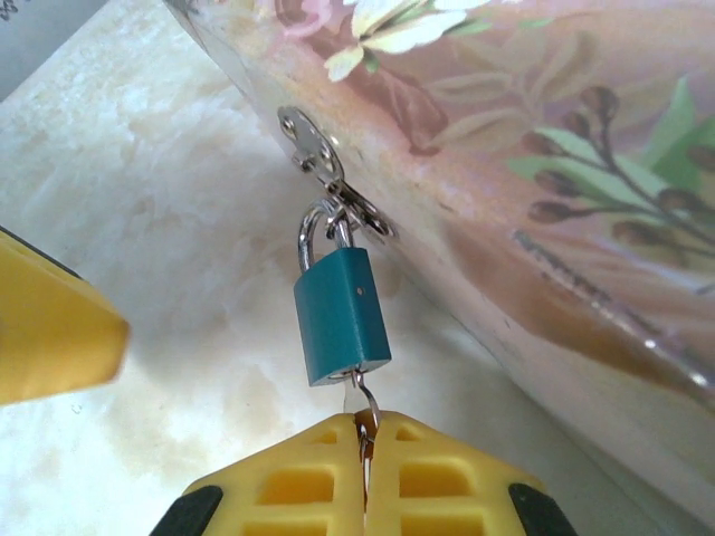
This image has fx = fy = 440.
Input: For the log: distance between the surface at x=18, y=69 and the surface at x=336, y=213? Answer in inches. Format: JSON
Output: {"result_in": 24}
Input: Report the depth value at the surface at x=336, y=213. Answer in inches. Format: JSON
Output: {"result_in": 4}
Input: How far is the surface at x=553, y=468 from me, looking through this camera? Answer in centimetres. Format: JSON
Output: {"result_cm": 11}
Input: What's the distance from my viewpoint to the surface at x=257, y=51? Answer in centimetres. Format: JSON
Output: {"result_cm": 9}
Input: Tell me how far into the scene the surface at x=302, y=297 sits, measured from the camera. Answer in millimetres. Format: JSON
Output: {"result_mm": 95}
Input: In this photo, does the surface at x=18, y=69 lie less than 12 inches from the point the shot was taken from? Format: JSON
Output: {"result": false}
